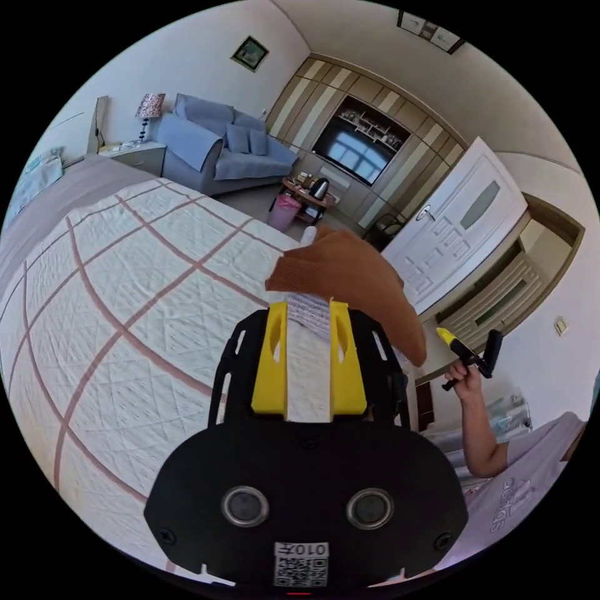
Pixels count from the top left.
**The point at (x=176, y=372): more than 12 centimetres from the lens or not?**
Yes

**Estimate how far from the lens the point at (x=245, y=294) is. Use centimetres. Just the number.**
31.6

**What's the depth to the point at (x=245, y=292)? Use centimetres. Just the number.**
31.9

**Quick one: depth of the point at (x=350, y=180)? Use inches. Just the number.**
98.1

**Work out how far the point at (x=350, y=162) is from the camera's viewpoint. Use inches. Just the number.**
91.6

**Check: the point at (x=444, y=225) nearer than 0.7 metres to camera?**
No

